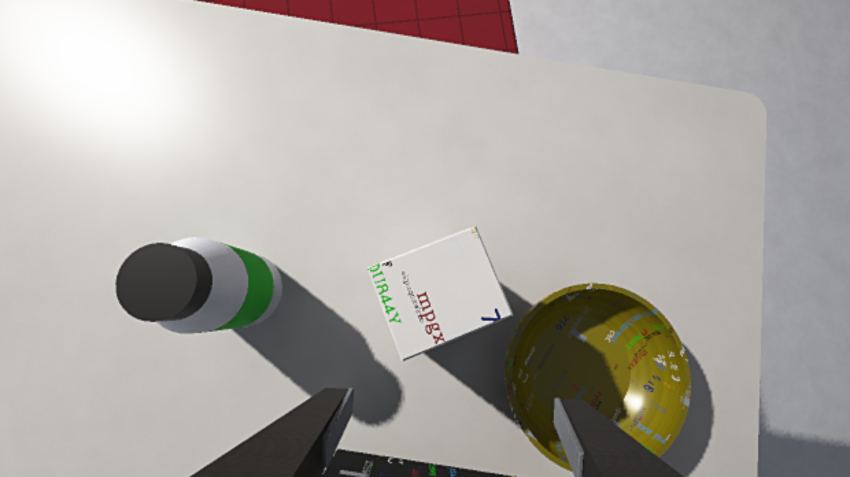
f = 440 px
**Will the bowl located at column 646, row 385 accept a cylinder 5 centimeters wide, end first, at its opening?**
Yes

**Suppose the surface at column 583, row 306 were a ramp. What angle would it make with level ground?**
41°

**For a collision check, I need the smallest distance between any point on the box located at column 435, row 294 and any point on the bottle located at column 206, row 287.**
6 centimeters

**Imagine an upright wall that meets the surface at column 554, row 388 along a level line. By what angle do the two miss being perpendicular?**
0°

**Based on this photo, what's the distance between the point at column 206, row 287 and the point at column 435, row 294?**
9 centimeters

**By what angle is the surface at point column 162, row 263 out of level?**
0°

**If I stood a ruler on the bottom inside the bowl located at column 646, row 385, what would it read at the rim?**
3 centimeters

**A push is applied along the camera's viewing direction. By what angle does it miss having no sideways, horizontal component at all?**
9°

